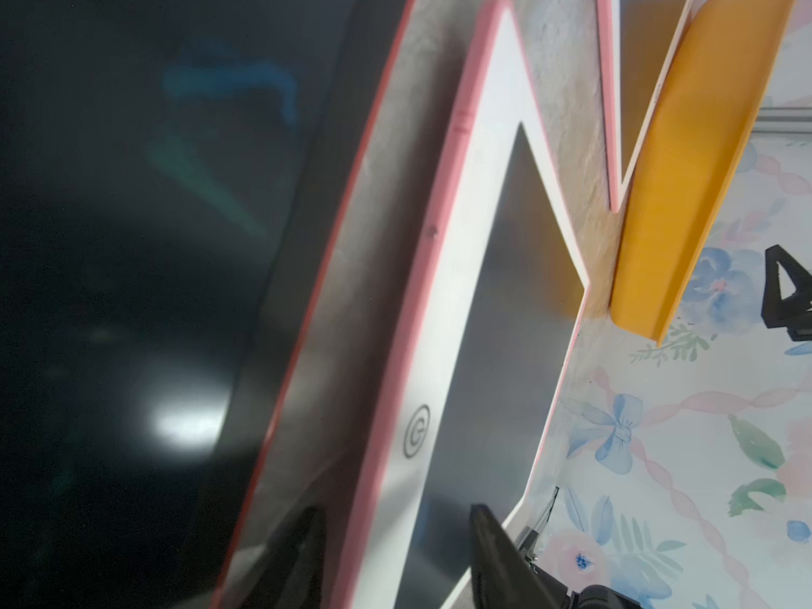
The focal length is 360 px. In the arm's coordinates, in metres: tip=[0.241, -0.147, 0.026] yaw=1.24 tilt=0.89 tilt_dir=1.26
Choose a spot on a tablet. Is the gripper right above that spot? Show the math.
Tablet: at (496, 289)
Spot straight below the gripper: (353, 485)
Offset right in the image ≈ 0.051 m
Offset up in the image ≈ 0.044 m
Image right, in the arm's axes = (cos(yaw), sin(yaw)) = (cos(1.24), sin(1.24)) = (0.325, 0.946)
Image up, in the arm's axes = (-sin(yaw), cos(yaw)) = (-0.946, 0.325)
Move = offset right × image right + offset up × image up = 0.051 × (0.325, 0.946) + 0.044 × (-0.946, 0.325) = (-0.025, 0.063) m
Target = tip + move = (0.241, -0.147) + (-0.025, 0.063) = (0.216, -0.084) m
Length of the move = √((-0.025)² + 0.063²) = 0.068 m
Lined up (within 0.02 m)? 0.068 ≥ 0.02, so no
